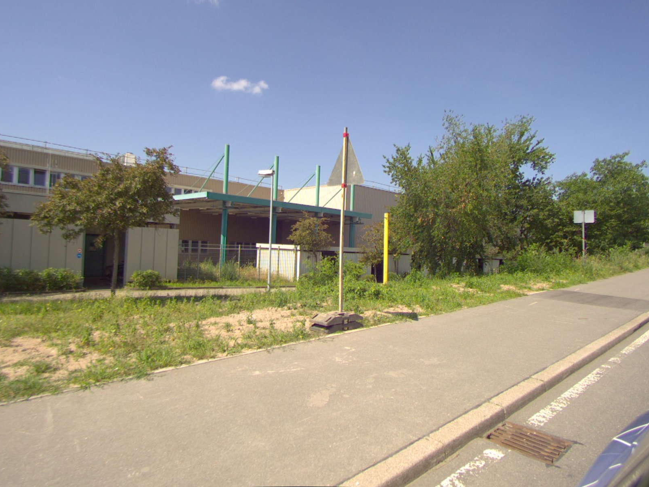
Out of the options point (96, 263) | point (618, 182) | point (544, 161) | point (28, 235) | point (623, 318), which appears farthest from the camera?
point (618, 182)

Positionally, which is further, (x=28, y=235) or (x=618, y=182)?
(x=618, y=182)

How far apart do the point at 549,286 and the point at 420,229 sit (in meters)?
5.35

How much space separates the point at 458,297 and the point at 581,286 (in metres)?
6.46

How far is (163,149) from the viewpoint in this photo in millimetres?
13256

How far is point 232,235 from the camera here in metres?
44.0

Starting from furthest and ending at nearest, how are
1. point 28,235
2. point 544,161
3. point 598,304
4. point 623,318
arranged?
point 544,161 → point 28,235 → point 598,304 → point 623,318

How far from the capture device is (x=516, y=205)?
18732mm

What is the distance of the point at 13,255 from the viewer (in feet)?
48.5

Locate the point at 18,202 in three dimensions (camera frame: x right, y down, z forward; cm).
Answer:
(-1177, -152, 1483)

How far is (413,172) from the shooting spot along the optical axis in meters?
15.9

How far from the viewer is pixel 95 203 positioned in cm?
1193

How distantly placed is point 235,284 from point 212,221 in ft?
76.2

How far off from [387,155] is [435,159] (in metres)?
3.68

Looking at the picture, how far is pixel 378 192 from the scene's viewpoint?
147 ft

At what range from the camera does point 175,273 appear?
63.0 ft

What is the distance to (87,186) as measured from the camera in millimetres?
12272

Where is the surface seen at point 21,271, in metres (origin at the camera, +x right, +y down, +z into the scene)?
(-11.63, 1.04, 14.85)

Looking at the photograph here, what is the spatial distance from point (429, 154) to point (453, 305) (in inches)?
565

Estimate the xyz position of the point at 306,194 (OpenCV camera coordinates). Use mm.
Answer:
(-2057, -5335, 45634)

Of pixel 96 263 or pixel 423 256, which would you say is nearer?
pixel 423 256

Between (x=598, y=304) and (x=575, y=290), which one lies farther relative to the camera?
(x=575, y=290)

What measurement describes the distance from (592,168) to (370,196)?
2123 cm
